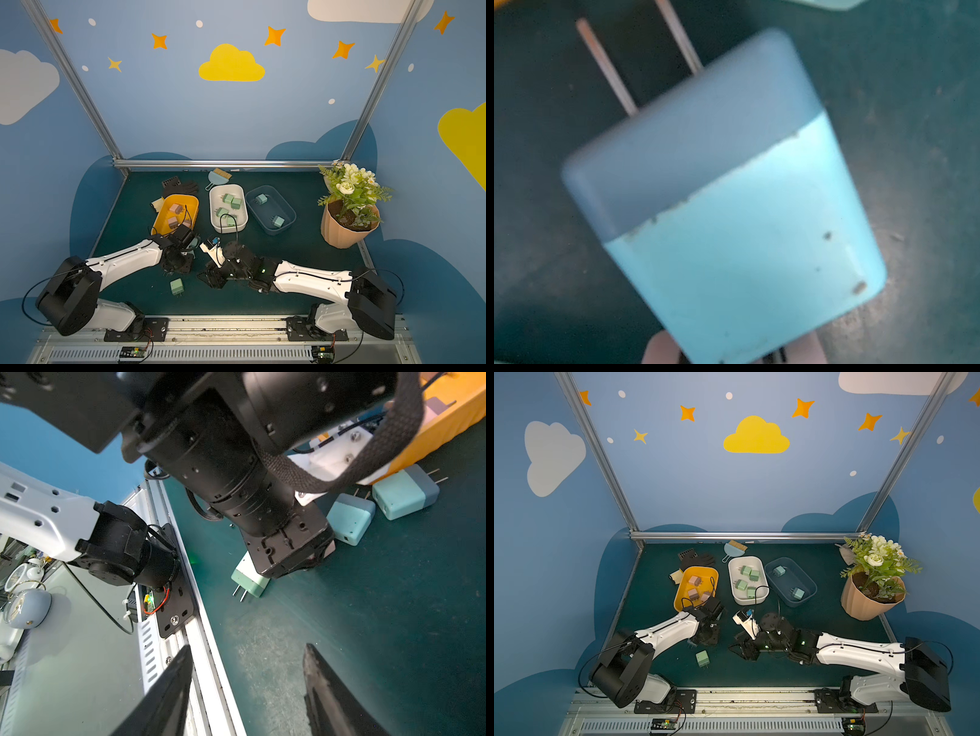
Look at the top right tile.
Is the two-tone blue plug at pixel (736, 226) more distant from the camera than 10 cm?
No.
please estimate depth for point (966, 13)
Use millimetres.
Approximately 77 mm.
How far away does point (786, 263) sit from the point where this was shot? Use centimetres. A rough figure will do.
Its depth is about 6 cm.
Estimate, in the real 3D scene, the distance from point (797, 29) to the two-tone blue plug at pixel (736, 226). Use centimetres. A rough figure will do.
Close to 4 cm.
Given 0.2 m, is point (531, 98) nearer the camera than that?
Yes.
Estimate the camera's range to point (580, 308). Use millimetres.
About 91 mm from the camera.
